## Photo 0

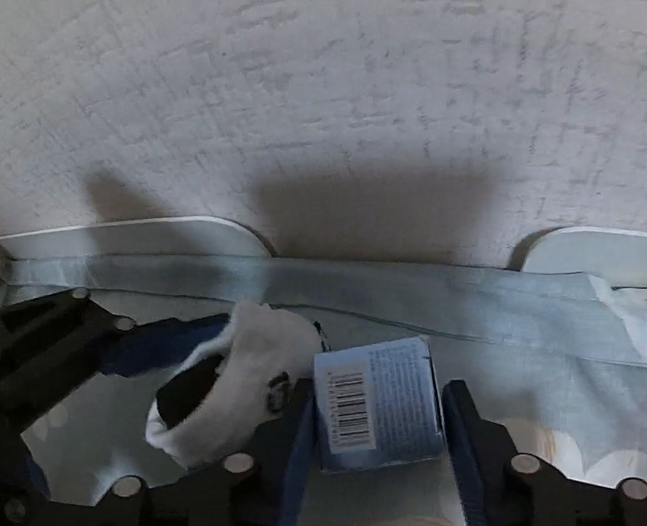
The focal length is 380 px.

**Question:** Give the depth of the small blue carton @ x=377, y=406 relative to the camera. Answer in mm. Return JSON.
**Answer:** {"result_mm": 104}

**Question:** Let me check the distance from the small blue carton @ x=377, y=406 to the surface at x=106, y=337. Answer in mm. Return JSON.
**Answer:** {"result_mm": 99}

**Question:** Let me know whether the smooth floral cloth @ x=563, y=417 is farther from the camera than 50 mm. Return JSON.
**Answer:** {"result": true}

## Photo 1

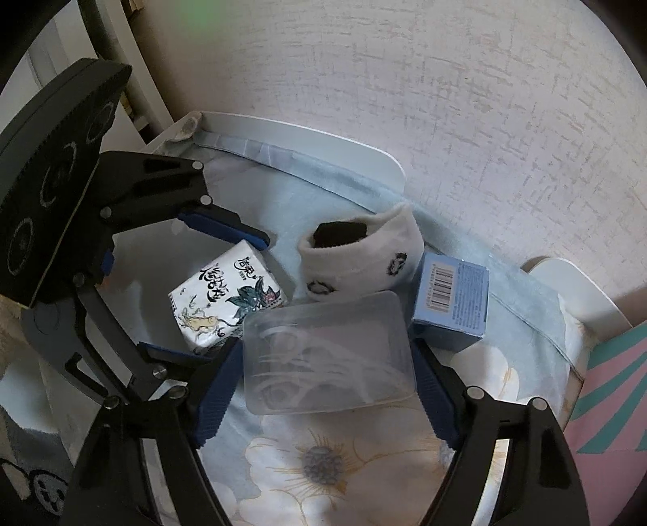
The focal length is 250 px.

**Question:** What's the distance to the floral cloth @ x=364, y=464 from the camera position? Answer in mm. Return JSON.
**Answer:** {"result_mm": 102}

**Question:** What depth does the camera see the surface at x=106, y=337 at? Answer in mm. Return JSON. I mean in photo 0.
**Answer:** {"result_mm": 122}

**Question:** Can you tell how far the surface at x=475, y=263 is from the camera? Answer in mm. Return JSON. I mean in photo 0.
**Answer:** {"result_mm": 169}

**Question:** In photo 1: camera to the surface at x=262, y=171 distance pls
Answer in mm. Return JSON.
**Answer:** {"result_mm": 218}

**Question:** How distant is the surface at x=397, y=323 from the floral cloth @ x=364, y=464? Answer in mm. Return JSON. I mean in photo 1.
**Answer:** {"result_mm": 81}

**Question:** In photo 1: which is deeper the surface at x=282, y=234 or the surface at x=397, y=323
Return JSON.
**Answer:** {"result": "surface at x=282, y=234"}

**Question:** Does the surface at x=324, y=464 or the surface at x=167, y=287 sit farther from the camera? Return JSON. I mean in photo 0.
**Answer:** {"result": "surface at x=167, y=287"}

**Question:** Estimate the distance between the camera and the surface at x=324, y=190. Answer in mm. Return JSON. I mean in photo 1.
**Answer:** {"result_mm": 196}

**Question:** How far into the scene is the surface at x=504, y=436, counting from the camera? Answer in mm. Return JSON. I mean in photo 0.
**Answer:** {"result_mm": 80}

